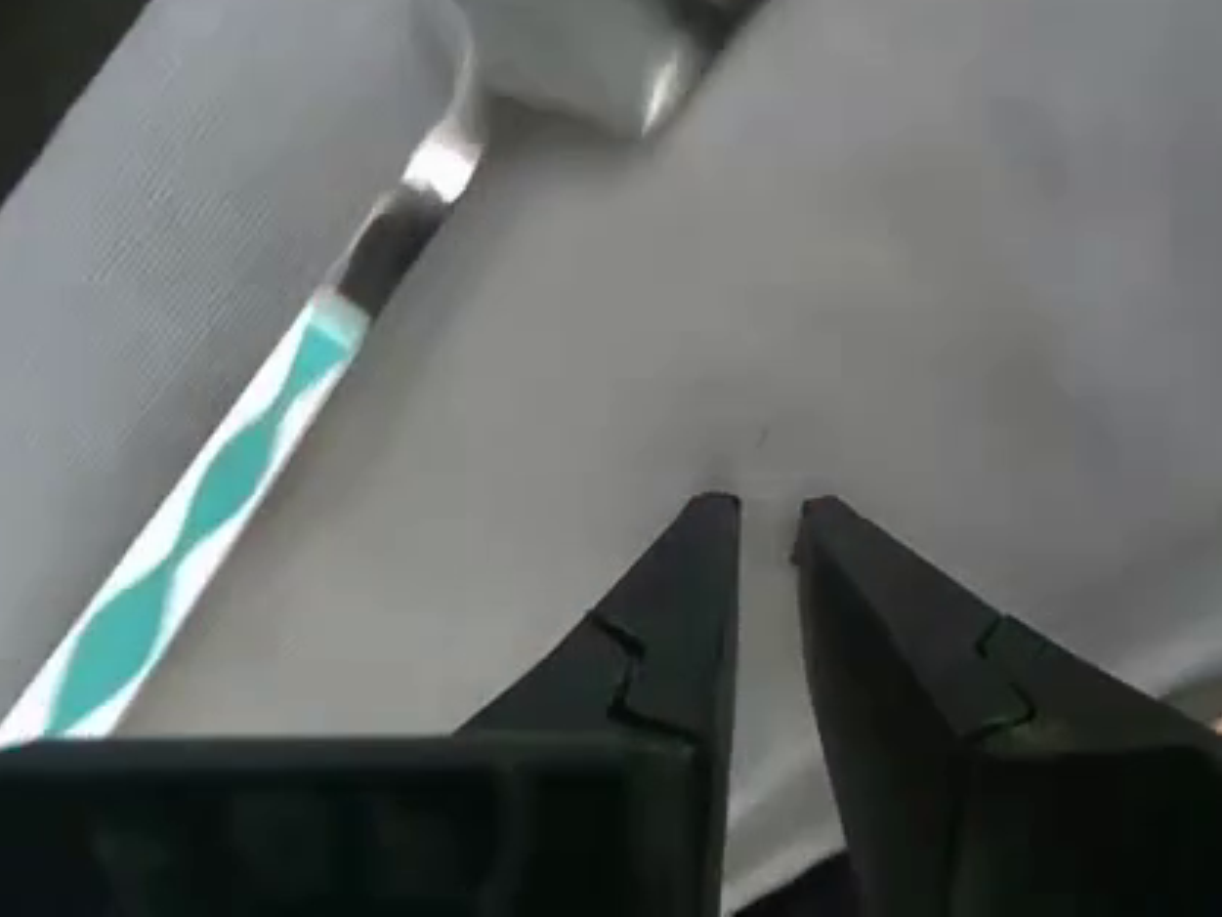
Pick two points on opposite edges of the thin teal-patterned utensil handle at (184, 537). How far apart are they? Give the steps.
True size ~ 1.1 cm
Opposite edges: (152, 514), (221, 564)
Size in the image = sqrt((221 - 152)**2 + (564 - 514)**2) = 85 px
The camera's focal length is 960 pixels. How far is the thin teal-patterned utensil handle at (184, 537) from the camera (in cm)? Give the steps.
Distance from the camera = focal length * true size / size in the image = 960 * 1.1 / 85 = 12.4 cm
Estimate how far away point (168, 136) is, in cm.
11.0
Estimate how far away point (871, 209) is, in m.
0.110
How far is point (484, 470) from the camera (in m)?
0.121
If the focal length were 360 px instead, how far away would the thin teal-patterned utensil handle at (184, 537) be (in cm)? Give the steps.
Distance from the camera = focal length * true size / size in the image = 360 * 1.1 / 85 = 4.7 cm
